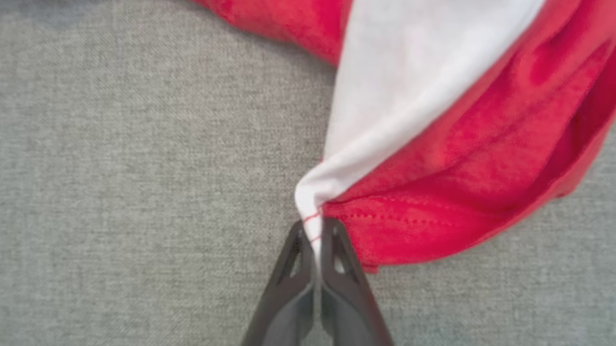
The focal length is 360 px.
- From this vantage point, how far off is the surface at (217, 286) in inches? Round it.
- Around 4 inches.
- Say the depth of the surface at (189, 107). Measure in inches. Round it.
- Around 4 inches.
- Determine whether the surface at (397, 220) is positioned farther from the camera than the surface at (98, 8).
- No.
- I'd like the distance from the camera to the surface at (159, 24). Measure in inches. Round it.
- Around 4 inches.
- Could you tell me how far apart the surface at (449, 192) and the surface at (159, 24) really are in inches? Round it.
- Around 4 inches.
